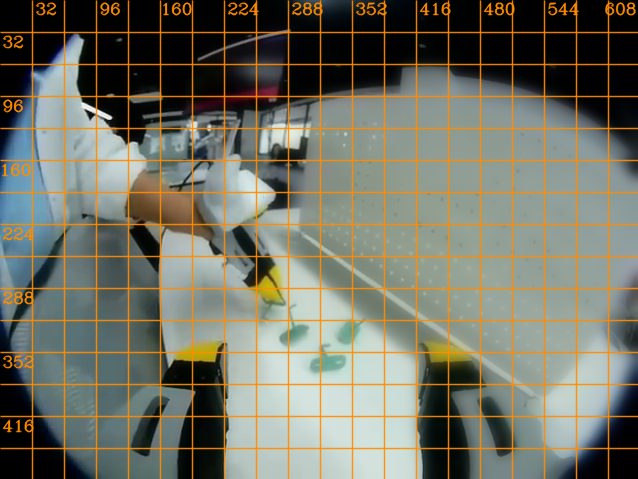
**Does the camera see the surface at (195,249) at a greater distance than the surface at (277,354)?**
yes

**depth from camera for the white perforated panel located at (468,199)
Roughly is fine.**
about 237 mm

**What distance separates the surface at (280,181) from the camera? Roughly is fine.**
about 2695 mm

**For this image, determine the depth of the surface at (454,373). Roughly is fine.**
about 69 mm

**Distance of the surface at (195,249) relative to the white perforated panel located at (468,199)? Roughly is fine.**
about 557 mm

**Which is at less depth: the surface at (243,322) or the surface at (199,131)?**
the surface at (243,322)

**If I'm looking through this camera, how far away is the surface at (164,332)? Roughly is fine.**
about 224 mm

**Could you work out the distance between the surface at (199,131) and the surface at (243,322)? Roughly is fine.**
about 5639 mm

